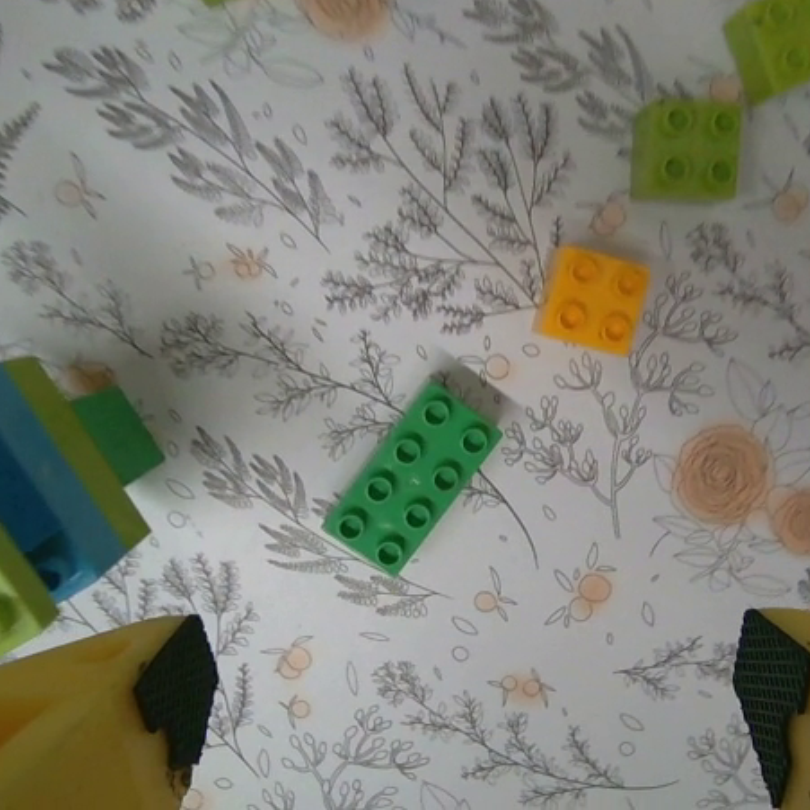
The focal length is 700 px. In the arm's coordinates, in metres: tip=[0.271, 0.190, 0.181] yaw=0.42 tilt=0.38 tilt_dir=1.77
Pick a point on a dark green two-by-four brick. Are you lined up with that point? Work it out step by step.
Dark green two-by-four brick: at (421, 467)
Going straight down, the gripper lands at: (433, 452)
Error right in the picture ≈ -0.005 m
Error up in the picture ≈ -0.006 m
Picture right, in the arm's axes = (cos(yaw), sin(yaw)) = (cos(0.42), sin(0.42)) = (0.913, 0.408)
Picture up, in the arm's axes = (-sin(yaw), cos(yaw)) = (-0.408, 0.913)
Move = error right * picture right + error up * picture up = -0.005 * (0.913, 0.408) + (-0.006) * (-0.408, 0.913) = (-0.002, -0.008) m
Target = tip + move = (0.271, 0.190) + (-0.002, -0.008) = (0.269, 0.182) m
Length of the move = sqrt((-0.002)^2 + (-0.008)^2) = 0.008 m
Lined up (within 0.02 m)? 0.008 < 0.02, so yes
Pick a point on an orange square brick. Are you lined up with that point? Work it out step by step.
Orange square brick: at (597, 290)
Going straight down, the gripper lands at: (433, 452)
Error right in the picture ≈ 0.056 m
Error up in the picture ≈ 0.054 m
Picture right, in the arm's axes = (cos(yaw), sin(yaw)) = (cos(0.42), sin(0.42)) = (0.913, 0.408)
Picture up, in the arm's axes = (-sin(yaw), cos(yaw)) = (-0.408, 0.913)
Move = error right * picture right + error up * picture up = 0.056 * (0.913, 0.408) + 0.054 * (-0.408, 0.913) = (0.029, 0.072) m
Target = tip + move = (0.271, 0.190) + (0.029, 0.072) = (0.300, 0.262) m
Length of the move = sqrt(0.029^2 + 0.072^2) = 0.078 m
Lined up (within 0.02 m)? 0.078 >= 0.02, so no
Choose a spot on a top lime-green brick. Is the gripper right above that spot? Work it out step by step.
Top lime-green brick: at (792, 36)
Going straight down, the gripper lands at: (433, 452)
Error right in the picture ≈ 0.123 m
Error up in the picture ≈ 0.139 m
Picture right, in the arm's axes = (cos(yaw), sin(yaw)) = (cos(0.42), sin(0.42)) = (0.913, 0.408)
Picture up, in the arm's axes = (-sin(yaw), cos(yaw)) = (-0.408, 0.913)
Move = error right * picture right + error up * picture up = 0.123 * (0.913, 0.408) + 0.139 * (-0.408, 0.913) = (0.056, 0.177) m
Target = tip + move = (0.271, 0.190) + (0.056, 0.177) = (0.327, 0.367) m
Length of the move = sqrt(0.056^2 + 0.177^2) = 0.186 m
Lined up (within 0.02 m)? 0.186 >= 0.02, so no
